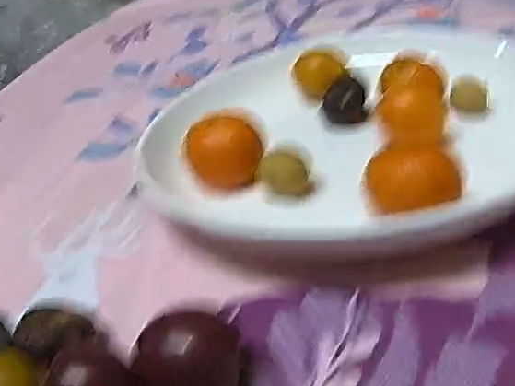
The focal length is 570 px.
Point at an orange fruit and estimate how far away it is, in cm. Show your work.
Position in the image: (222, 146)
Edges: (184, 151), (263, 151)
Size in the image = 263 - 184 = 79 px
Actual size ≈ 4.2 cm
Distance = focal length × actual size / size in the image = 570 × 4.2 / 79 = 30.3 cm
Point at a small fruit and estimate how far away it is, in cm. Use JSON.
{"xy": [314, 72], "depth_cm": 35.9}
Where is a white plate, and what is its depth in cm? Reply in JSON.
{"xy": [509, 150], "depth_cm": 28.9}
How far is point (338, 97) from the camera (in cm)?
33.2
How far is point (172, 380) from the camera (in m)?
0.195
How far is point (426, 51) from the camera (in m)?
0.377
